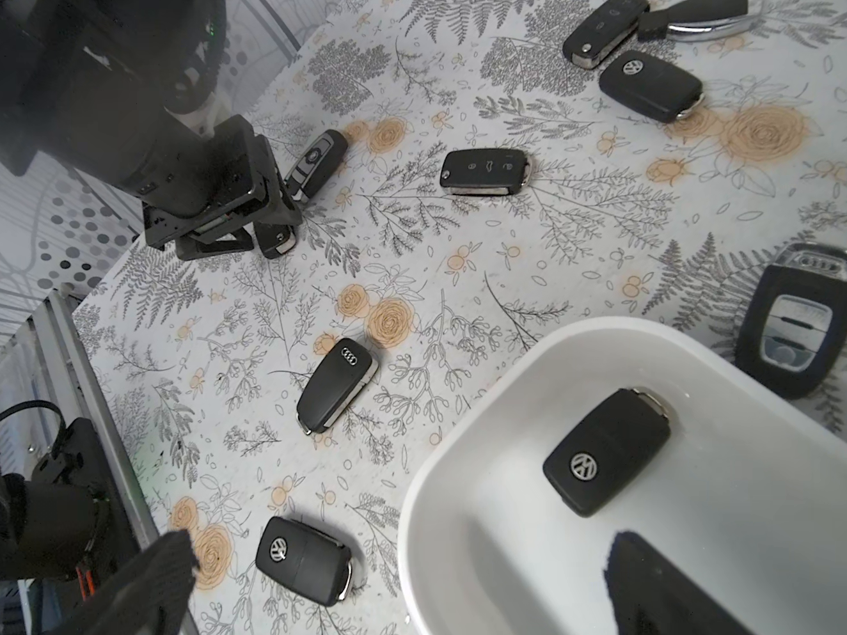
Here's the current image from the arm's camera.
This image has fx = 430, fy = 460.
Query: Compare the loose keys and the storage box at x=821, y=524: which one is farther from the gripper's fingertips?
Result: loose keys
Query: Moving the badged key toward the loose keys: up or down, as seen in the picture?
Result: up
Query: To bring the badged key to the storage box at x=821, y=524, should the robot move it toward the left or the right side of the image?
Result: right
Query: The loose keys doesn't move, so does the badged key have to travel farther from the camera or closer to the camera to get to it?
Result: farther
